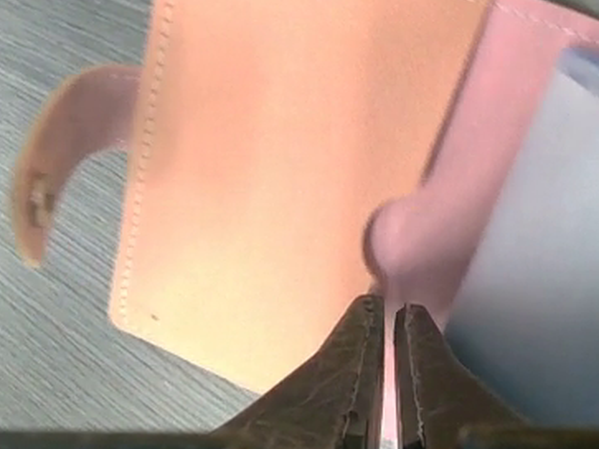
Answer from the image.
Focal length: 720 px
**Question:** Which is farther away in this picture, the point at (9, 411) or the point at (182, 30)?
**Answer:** the point at (9, 411)

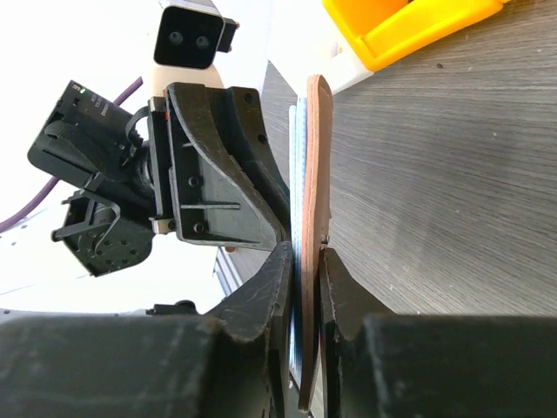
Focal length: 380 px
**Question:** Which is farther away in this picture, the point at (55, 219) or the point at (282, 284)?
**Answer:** the point at (55, 219)

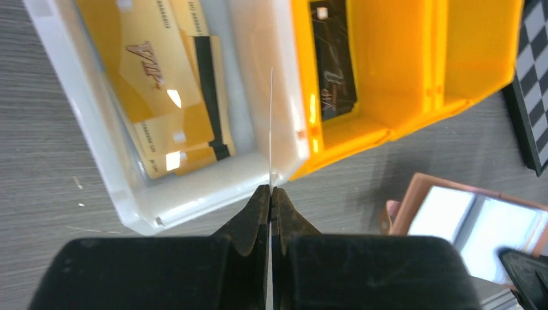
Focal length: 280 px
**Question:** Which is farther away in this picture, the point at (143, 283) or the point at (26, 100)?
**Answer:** the point at (26, 100)

